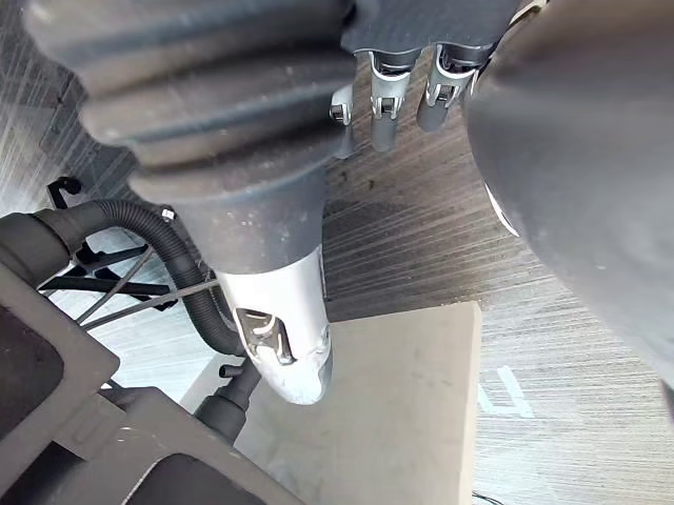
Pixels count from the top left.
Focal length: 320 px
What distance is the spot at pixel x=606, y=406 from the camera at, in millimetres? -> 658 millimetres, roughly.
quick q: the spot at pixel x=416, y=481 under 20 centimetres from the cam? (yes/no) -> No.
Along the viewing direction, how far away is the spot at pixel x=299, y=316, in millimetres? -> It's about 65 millimetres away.
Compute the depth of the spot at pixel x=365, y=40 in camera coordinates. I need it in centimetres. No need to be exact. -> The depth is 7 centimetres.
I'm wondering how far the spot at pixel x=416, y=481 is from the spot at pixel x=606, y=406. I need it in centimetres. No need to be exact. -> It comes to 50 centimetres.
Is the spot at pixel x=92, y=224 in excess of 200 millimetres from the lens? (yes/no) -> Yes.
